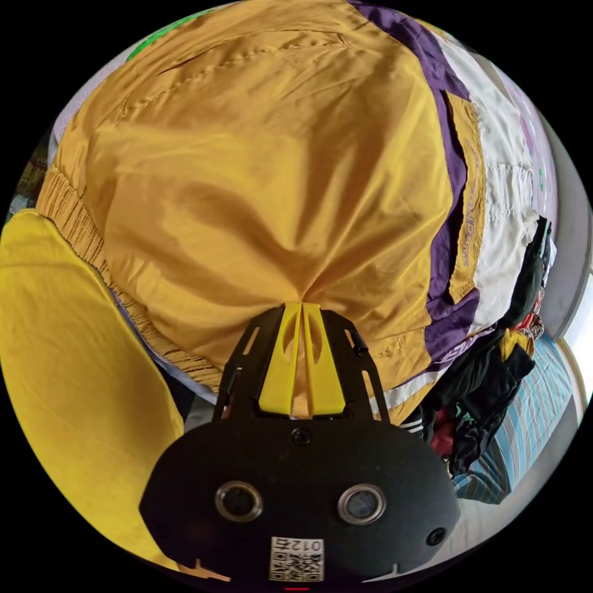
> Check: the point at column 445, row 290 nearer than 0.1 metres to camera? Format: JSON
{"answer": false}
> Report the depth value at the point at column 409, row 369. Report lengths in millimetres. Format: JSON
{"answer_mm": 234}
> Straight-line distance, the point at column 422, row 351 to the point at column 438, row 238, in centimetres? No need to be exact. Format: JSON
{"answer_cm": 18}
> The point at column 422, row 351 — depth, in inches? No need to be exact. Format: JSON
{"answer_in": 9}
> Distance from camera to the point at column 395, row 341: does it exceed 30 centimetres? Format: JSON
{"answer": false}
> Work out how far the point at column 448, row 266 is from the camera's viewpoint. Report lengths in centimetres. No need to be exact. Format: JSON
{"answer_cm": 18}
